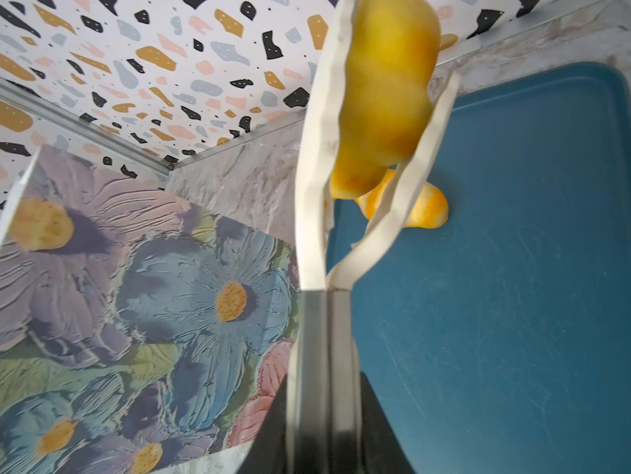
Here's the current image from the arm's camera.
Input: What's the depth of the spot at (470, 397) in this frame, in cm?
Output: 21.2 cm.
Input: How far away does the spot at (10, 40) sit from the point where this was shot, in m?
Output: 0.474 m.
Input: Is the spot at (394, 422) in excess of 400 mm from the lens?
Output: No.
